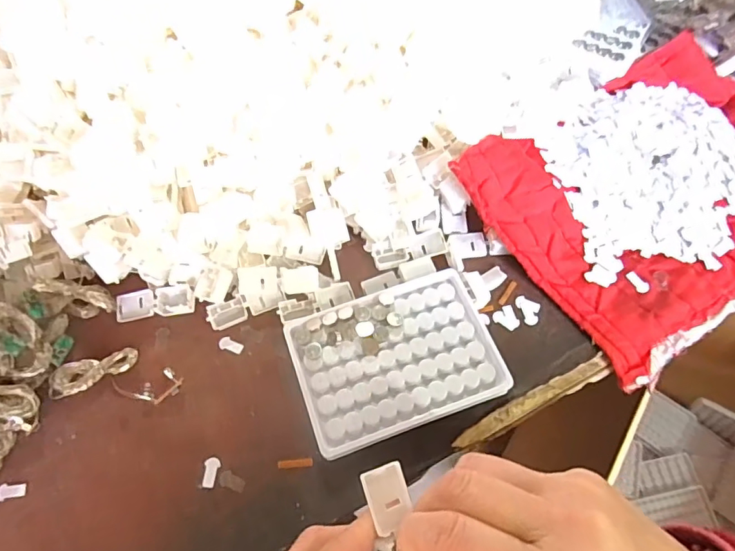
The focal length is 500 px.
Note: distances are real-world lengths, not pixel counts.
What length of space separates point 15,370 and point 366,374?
0.752 ft

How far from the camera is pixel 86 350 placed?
1.159 ft

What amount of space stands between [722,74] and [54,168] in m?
0.562

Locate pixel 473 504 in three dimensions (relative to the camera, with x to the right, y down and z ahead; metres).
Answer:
(0.040, 0.086, 0.188)

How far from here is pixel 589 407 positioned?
59.4 centimetres

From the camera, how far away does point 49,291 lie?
344mm

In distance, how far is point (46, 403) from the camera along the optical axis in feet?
1.092

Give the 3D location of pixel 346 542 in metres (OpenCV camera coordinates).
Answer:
(-0.009, 0.114, 0.215)

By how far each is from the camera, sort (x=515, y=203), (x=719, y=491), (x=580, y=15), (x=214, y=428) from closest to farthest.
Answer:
(x=214, y=428)
(x=515, y=203)
(x=580, y=15)
(x=719, y=491)

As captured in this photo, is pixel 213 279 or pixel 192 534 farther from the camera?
pixel 213 279

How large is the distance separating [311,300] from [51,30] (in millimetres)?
260

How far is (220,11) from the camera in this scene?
1.276ft

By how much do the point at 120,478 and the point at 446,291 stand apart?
0.802ft

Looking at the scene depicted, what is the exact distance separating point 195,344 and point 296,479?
0.119m

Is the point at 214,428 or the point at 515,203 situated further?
the point at 515,203

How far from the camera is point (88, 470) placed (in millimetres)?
319

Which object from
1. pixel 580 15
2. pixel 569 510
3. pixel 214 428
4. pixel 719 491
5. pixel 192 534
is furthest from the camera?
pixel 719 491

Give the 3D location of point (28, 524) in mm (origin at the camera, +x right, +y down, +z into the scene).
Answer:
(-206, 151, 305)

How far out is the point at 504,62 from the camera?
433 mm

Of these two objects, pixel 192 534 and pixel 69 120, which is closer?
pixel 192 534

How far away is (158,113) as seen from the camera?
0.359 m

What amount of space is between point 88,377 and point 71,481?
65 millimetres

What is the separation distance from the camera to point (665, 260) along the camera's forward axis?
379 mm
